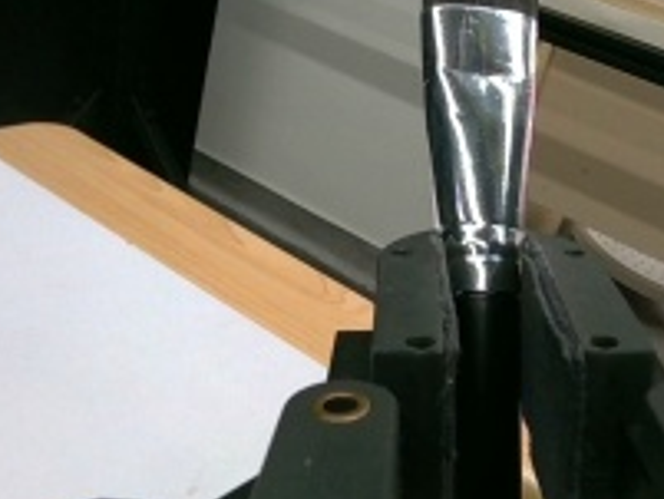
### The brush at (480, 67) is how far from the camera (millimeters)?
91 mm

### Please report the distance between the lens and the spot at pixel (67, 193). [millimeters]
498 mm

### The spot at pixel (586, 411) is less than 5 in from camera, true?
yes

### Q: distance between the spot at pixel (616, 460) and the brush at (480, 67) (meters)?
0.051 m

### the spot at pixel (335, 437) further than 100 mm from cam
no

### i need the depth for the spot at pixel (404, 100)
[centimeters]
147.9 cm

